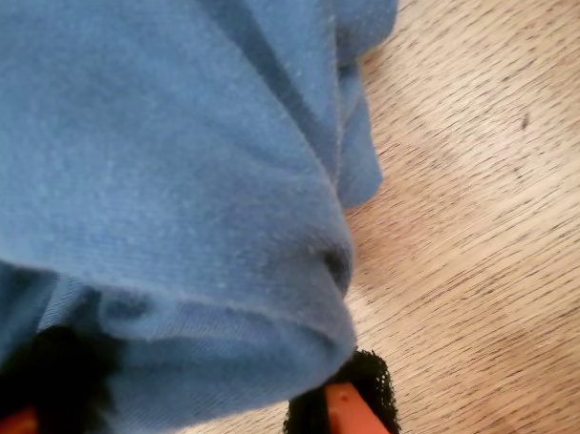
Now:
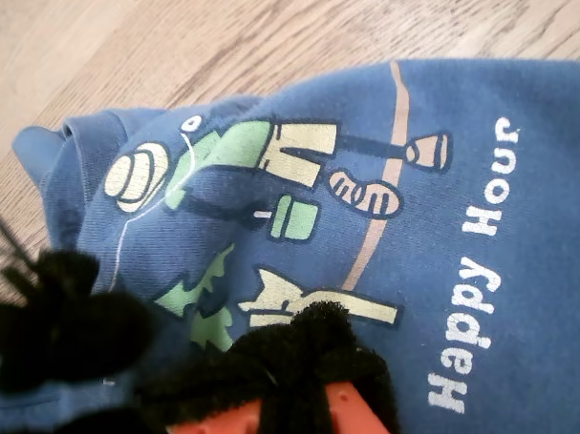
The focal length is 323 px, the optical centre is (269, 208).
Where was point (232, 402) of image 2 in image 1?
on the gripper
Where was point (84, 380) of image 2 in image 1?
on the gripper
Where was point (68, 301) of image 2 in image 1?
on the gripper
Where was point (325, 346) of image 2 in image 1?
on the gripper
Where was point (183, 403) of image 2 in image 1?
on the gripper
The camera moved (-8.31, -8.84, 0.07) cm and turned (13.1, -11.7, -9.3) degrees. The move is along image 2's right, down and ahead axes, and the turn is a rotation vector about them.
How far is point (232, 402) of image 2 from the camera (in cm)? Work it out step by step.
In image 1: it moves with the camera, so can't triangulate
Depth by eye ≈ 6.5 cm
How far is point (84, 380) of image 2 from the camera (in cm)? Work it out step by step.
In image 1: it moves with the camera, so can't triangulate
Depth by eye ≈ 7.1 cm
